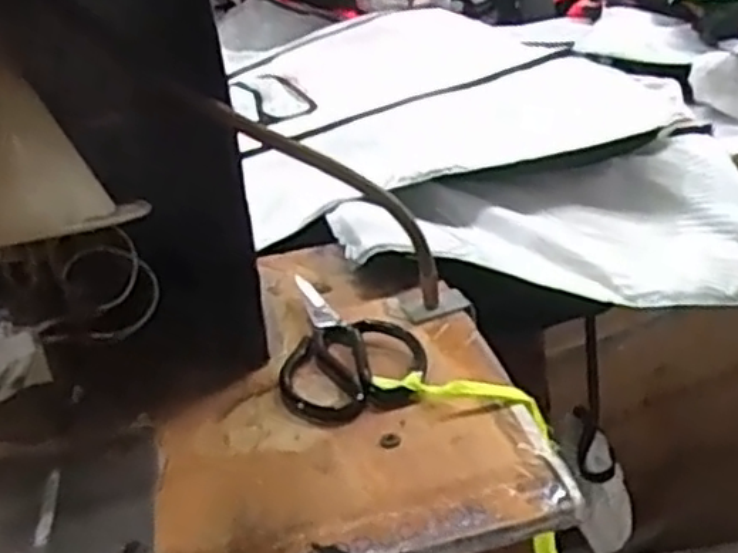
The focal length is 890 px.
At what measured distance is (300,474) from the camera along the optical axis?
0.572 m

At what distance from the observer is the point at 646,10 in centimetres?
124.3

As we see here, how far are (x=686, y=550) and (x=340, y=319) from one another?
33.03 inches

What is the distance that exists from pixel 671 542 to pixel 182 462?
910mm

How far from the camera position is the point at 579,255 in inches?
34.16

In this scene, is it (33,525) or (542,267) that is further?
(542,267)

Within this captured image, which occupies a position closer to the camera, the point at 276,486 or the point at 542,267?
the point at 276,486

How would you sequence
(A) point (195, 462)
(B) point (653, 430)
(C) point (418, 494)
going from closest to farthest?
(C) point (418, 494), (A) point (195, 462), (B) point (653, 430)

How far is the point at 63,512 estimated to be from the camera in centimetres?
56.4

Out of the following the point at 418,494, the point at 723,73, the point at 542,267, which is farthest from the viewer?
the point at 723,73

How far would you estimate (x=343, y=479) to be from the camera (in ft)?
1.849

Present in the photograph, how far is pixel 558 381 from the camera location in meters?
1.162

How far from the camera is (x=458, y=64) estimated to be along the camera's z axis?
3.845 feet

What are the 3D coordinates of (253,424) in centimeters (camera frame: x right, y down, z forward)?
(-8.0, 10.3, 61.9)

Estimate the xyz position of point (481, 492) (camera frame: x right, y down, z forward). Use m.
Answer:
(0.067, 0.129, 0.529)

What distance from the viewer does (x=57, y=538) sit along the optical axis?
547 millimetres

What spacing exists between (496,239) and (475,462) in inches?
12.70

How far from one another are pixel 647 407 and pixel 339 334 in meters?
0.649

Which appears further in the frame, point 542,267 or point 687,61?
point 687,61

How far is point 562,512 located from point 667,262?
43.8cm

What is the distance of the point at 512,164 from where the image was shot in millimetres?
900

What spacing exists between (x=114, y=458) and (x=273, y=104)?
693 mm

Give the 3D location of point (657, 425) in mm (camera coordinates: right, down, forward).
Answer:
(395, 204, 1206)
